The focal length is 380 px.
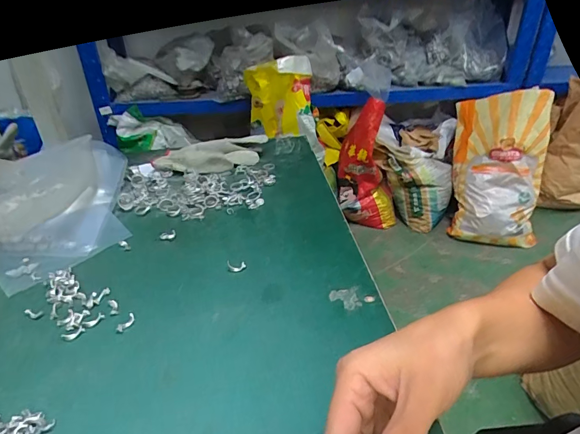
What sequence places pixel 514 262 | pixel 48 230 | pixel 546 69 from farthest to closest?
pixel 546 69, pixel 514 262, pixel 48 230

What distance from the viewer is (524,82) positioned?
71.71 inches

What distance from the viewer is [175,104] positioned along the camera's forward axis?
5.752ft

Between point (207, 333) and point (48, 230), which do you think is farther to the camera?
point (48, 230)

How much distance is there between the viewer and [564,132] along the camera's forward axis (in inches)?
69.55

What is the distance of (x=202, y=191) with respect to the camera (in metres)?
0.595

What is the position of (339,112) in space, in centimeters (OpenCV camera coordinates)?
(24.1, -51.1, 187.8)

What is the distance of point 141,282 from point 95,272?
0.196 feet

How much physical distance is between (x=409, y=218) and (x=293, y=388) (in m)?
1.637

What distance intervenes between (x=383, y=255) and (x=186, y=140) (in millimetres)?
967

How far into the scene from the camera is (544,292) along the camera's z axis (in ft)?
0.986

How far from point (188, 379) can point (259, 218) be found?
25.8cm

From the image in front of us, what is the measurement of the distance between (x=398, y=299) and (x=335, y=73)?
1.049 meters

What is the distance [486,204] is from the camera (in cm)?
163.6

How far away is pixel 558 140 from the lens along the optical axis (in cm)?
179.1

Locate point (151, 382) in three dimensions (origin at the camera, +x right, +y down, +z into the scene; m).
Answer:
(-0.119, 0.143, 0.331)

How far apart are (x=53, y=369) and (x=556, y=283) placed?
42.0 cm

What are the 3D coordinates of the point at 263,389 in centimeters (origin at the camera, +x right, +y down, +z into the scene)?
(-2.2, 14.2, 31.5)

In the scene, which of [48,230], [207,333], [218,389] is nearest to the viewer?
[218,389]

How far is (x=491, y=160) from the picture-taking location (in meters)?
1.632

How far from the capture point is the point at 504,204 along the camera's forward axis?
1.622 m

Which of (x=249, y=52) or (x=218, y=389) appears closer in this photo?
(x=218, y=389)
